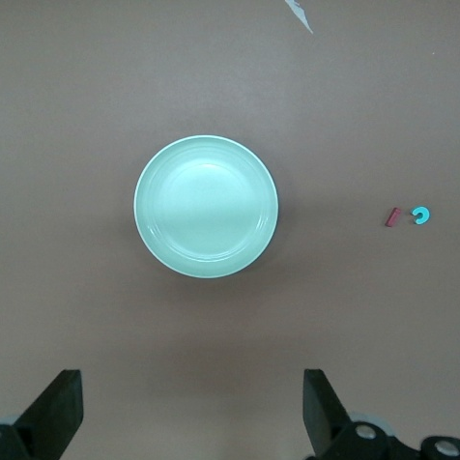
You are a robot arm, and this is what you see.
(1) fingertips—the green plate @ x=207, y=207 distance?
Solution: approximately 38 centimeters
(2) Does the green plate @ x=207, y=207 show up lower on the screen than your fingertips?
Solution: no
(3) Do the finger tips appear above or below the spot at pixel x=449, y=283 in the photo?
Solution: below
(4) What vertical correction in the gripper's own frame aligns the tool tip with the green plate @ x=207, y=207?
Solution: 7 centimeters up
